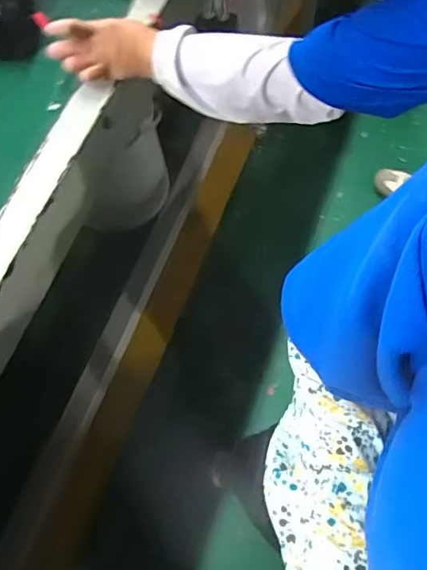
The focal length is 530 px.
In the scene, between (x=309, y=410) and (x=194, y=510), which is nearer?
(x=309, y=410)

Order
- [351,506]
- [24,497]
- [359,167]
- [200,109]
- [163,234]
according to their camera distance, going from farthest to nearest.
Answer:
[359,167] → [163,234] → [24,497] → [200,109] → [351,506]

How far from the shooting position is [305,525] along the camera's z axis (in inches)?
13.00

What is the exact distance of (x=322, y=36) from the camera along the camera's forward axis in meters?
0.56

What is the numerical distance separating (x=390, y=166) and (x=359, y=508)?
4.282ft

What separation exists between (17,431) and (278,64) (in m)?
0.97

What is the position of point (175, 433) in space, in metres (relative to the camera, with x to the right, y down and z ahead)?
(-0.087, 0.348, 1.298)

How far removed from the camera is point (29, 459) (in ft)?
3.95

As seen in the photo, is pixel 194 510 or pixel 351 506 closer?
pixel 351 506

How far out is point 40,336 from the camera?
4.297ft

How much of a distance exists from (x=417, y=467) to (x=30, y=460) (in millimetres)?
1119

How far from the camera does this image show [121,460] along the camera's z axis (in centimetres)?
128.0

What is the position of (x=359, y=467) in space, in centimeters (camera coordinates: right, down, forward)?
(9.1, 11.2, 33.0)

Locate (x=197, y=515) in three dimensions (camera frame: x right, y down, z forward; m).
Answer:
(-0.033, 0.531, 1.277)

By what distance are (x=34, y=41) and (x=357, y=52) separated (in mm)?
460

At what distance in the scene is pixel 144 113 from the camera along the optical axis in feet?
3.83

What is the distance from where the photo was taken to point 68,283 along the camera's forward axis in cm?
136.8

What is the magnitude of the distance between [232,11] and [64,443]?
3.451ft

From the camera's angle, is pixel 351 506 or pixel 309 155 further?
pixel 309 155

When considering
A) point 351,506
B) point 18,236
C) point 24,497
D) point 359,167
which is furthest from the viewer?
point 359,167

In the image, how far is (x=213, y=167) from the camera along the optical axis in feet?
4.80

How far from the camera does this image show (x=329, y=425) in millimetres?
339

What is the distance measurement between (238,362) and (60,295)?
0.47 m
